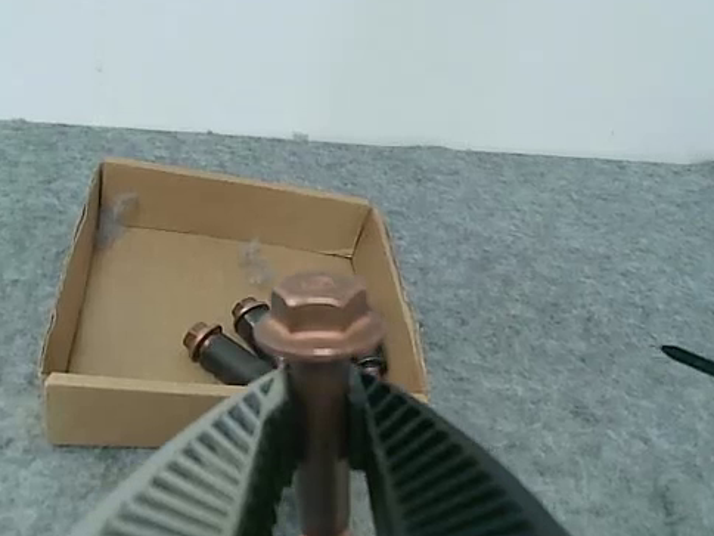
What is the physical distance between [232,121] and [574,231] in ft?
0.89

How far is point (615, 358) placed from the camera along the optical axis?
0.41m

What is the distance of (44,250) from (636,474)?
1.077 ft

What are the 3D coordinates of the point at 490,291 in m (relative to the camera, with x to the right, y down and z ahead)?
(0.087, 0.015, 0.431)

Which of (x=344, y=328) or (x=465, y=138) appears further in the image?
(x=465, y=138)

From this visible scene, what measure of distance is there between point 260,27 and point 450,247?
19.7cm

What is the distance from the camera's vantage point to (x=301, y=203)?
393 millimetres

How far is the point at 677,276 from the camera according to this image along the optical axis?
492 millimetres

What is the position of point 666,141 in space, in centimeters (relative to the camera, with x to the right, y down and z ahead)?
(30.8, -12.6, 65.7)

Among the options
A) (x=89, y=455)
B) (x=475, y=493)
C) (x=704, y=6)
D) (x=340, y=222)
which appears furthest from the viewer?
(x=704, y=6)

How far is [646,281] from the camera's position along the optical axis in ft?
1.57

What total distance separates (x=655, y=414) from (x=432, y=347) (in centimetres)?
13.4

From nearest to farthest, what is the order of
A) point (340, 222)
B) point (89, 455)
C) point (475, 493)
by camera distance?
point (475, 493) → point (89, 455) → point (340, 222)

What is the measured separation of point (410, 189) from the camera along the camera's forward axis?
1.643ft

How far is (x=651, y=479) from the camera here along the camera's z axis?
342 millimetres

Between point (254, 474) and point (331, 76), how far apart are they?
0.44 metres

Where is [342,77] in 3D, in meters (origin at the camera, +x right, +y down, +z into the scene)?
(-0.010, -0.142, 0.502)

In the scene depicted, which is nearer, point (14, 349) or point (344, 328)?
point (344, 328)

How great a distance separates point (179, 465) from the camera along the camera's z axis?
0.308 ft

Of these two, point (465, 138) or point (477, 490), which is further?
point (465, 138)

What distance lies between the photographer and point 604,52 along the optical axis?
560mm

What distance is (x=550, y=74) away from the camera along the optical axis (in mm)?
559

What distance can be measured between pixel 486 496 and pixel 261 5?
0.42m
